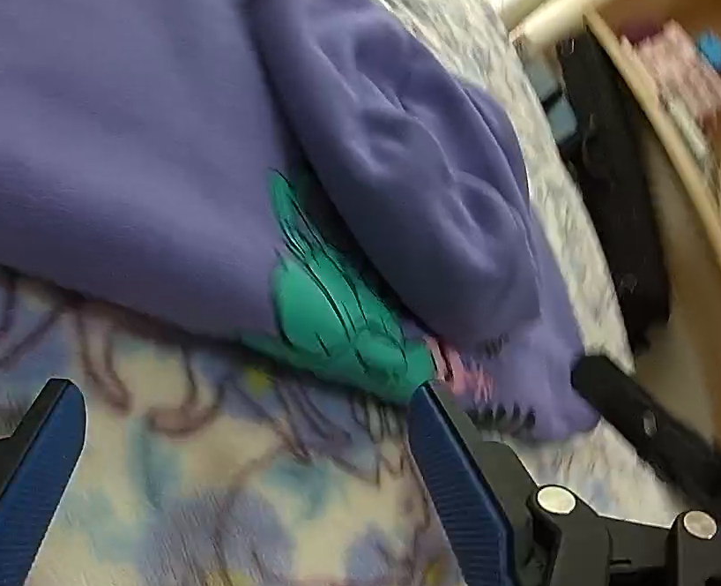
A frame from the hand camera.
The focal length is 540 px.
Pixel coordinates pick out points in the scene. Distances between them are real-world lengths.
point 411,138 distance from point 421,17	48.1 centimeters
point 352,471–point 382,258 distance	8.6 centimeters
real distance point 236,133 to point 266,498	12.7 centimeters
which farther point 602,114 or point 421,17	point 602,114
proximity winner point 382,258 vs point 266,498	point 266,498
